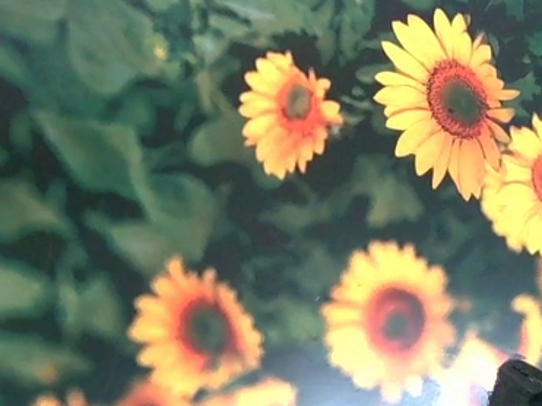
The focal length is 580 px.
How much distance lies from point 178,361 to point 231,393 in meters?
0.022

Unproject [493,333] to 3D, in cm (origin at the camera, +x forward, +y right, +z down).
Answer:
(23.8, 8.8, 5.2)

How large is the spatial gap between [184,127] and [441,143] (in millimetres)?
104

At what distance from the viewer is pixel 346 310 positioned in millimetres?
217

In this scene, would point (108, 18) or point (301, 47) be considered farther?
point (301, 47)

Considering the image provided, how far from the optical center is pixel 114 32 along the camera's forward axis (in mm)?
195

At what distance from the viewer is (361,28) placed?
0.748 feet

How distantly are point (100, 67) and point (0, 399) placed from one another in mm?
114

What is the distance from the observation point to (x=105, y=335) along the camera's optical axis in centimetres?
18.8

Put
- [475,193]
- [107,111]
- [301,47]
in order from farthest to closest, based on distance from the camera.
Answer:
1. [475,193]
2. [301,47]
3. [107,111]

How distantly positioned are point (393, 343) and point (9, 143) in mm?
156

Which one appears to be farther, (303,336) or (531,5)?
(531,5)

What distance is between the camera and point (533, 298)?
0.246 m

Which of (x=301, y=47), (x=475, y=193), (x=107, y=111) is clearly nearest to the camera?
(x=107, y=111)

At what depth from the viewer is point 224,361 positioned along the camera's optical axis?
7.89 inches

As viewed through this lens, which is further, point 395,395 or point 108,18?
point 395,395

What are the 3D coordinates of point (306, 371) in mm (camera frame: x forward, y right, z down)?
(210, 12, 61)

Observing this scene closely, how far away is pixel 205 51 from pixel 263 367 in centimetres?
11.5

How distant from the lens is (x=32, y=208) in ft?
0.598

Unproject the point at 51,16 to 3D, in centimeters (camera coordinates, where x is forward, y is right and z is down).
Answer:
(18.8, -7.5, -6.4)

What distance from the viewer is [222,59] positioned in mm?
208

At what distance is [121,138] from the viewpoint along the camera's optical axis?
0.634 ft

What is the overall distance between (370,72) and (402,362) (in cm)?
11.2
